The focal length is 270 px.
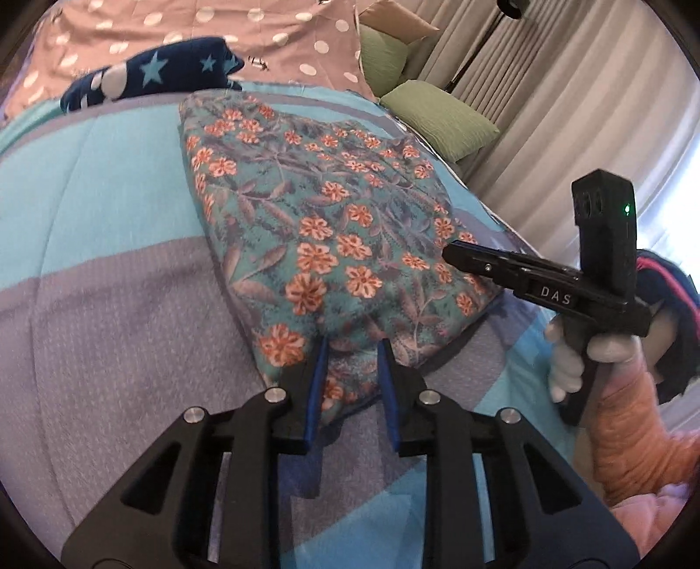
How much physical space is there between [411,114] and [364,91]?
0.757ft

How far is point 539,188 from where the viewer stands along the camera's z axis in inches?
36.48

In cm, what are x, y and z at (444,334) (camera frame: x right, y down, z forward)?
(5.5, 3.3, 14.8)

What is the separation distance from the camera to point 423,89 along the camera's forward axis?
1.021 meters

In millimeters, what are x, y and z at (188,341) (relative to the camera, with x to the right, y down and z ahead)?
(-72, 29, 103)

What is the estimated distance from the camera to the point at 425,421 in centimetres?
7.2

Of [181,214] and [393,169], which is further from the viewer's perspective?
[393,169]

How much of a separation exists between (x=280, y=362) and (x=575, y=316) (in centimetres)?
17.3

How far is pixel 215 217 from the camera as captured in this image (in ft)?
0.433

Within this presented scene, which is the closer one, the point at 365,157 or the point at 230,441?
the point at 230,441

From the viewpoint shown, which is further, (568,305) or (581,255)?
(581,255)

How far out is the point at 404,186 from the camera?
0.233 m

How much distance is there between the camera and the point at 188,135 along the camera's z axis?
0.170 metres

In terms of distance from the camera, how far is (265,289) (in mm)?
116

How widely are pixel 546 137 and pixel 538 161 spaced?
0.410ft

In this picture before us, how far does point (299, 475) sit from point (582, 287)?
0.614ft

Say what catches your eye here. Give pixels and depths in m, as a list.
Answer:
- teal floral garment (324, 228): 0.152 m

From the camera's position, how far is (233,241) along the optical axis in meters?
0.125
